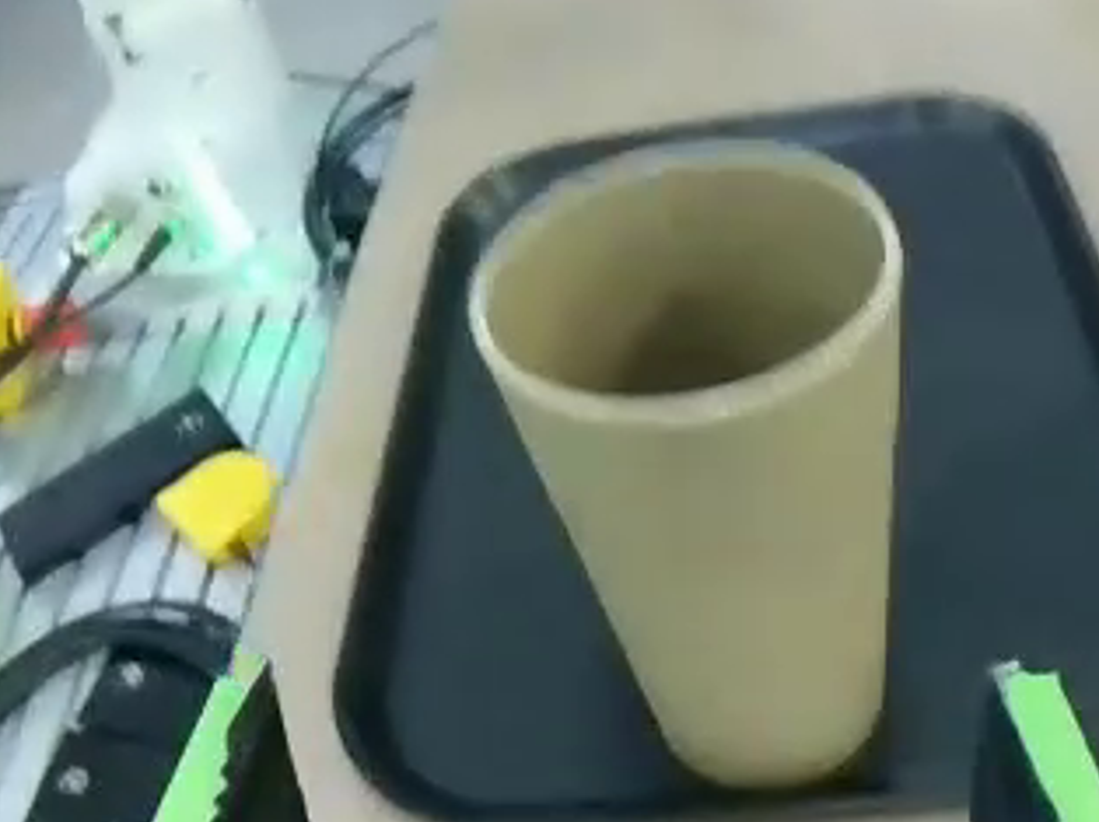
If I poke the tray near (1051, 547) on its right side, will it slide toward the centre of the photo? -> yes
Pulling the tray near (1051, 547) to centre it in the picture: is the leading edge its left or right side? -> left
